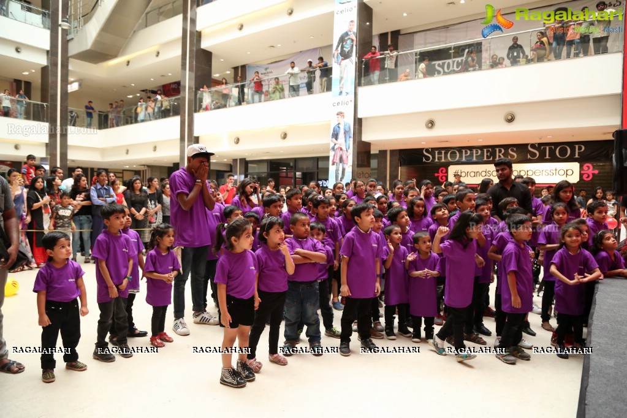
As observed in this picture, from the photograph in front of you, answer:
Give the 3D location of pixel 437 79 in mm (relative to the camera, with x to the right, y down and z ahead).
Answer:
(3484, -3630, 11539)

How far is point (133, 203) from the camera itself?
800 centimetres

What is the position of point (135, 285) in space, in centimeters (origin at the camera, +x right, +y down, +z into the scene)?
(-167, 72, 385)

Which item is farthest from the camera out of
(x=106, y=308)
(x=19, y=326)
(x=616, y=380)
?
(x=19, y=326)

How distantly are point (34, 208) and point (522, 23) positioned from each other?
46.8 feet

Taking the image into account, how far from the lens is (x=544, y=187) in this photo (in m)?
12.7

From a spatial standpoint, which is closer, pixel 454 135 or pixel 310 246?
pixel 310 246

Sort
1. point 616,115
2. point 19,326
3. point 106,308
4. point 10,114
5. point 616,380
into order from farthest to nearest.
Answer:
point 10,114 > point 616,115 > point 19,326 > point 106,308 > point 616,380

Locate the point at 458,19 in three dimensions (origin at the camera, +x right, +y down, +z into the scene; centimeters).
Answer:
(496, -651, 1407)

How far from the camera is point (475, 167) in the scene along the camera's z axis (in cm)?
1382

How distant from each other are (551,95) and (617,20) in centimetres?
191

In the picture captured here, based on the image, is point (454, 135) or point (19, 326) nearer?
point (19, 326)

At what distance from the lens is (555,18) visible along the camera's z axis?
39.9ft

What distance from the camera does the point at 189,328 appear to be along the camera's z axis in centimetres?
424

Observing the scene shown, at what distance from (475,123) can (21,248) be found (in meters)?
11.1

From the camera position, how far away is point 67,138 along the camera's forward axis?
18062mm

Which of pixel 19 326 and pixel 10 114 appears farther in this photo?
pixel 10 114

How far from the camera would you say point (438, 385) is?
308cm

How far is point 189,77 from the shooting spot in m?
17.2

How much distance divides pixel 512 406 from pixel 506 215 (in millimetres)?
2057

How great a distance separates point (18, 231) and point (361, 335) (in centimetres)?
294

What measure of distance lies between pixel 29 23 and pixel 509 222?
19.9 m

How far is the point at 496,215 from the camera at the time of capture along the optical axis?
4.89 metres
